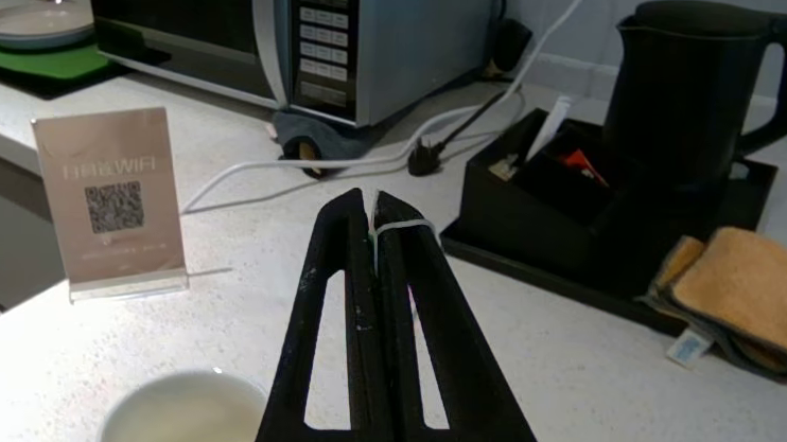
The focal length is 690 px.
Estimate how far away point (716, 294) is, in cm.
53.7
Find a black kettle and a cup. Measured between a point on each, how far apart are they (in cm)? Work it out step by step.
Black kettle: pixel (697, 42), depth: about 60.9 cm
Cup: pixel (178, 429), depth: about 37.3 cm
Gap in the image plane: about 50.6 cm
Depth gap = 60.9 - 37.3 = 23.6 cm
Total distance = sqrt(gap in the image plane^2 + depth gap^2) = sqrt(50.6^2 + 23.6^2) = 55.8 cm
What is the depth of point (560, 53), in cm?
97.4
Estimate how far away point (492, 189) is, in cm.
58.6
